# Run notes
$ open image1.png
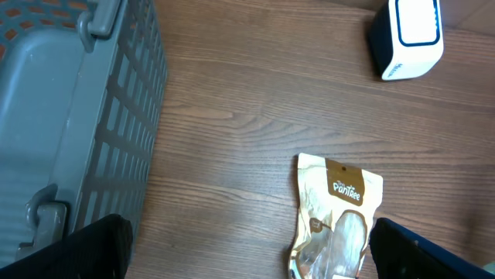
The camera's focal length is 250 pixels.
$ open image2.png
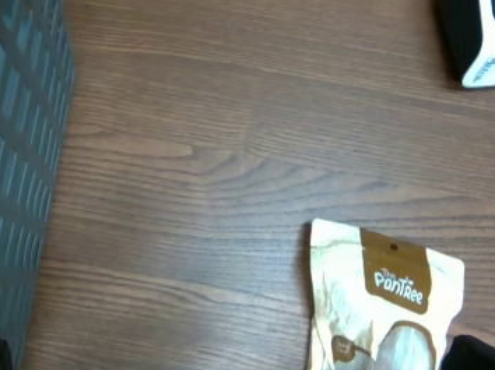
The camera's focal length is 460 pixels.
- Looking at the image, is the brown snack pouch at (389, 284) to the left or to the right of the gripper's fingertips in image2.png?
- right
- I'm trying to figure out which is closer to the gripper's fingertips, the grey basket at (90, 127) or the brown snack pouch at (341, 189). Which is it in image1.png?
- the grey basket
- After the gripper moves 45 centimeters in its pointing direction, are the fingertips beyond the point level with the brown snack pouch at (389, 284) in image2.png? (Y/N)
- Y
